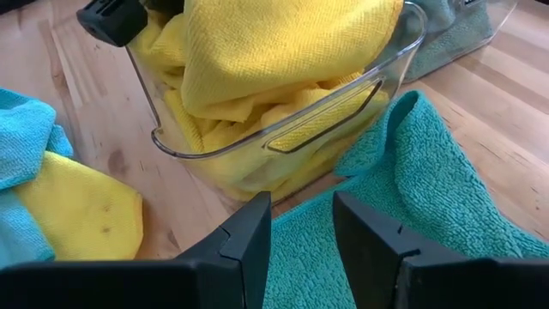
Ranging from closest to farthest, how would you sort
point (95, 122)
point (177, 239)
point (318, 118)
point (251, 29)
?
point (251, 29) → point (318, 118) → point (177, 239) → point (95, 122)

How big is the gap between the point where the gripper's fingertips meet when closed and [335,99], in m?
0.074

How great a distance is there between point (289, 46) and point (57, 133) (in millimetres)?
260

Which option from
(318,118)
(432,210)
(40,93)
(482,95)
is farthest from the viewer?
(40,93)

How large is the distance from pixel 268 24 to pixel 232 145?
0.063 metres

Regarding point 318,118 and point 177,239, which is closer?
point 318,118

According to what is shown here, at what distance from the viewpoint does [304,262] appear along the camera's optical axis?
0.200 m

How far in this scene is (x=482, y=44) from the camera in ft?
0.949

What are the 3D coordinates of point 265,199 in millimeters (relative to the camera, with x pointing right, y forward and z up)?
(-5, 97, -15)

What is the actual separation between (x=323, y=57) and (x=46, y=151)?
26.1cm

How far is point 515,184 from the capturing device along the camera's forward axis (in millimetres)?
213

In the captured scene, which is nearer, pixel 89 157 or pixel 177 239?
pixel 177 239

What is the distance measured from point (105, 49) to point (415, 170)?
0.416 meters

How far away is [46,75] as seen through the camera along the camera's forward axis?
0.368 meters

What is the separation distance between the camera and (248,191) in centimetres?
20.4

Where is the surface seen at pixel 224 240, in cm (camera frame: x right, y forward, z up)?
(-1.3, 6.7, -2.0)

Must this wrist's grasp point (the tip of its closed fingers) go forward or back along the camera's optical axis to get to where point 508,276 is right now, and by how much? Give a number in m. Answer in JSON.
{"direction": "back", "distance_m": 0.073}

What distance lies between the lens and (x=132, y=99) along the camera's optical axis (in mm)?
322

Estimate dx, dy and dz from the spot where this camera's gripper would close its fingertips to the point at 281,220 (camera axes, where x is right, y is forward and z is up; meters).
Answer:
(-0.009, 0.101, -0.029)

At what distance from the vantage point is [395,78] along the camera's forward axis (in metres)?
0.177

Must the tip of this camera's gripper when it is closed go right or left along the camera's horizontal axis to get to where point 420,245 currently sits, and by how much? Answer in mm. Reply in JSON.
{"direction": "right", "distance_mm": 22}

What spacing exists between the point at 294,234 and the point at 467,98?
0.681 ft

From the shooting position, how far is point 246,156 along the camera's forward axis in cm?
16.0

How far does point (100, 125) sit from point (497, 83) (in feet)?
1.341

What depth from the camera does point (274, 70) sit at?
0.461 ft

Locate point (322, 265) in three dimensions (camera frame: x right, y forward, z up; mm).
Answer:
(30, 197, -77)

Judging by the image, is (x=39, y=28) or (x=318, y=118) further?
(x=39, y=28)
